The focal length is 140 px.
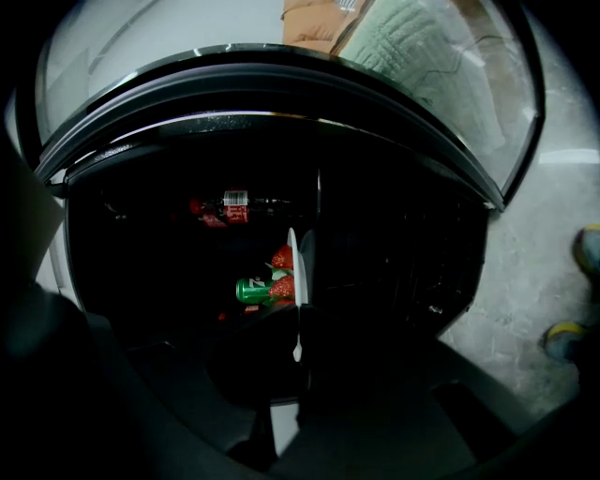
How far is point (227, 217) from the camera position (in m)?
0.169

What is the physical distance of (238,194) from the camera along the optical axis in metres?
0.159

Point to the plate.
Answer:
(298, 271)

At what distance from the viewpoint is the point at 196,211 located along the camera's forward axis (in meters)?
0.167
